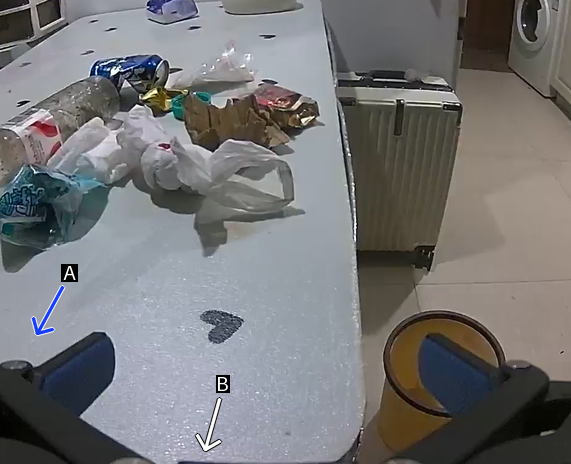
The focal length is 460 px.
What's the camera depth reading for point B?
21.6 cm
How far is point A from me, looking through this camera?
27.5 cm
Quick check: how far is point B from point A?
14.6 cm
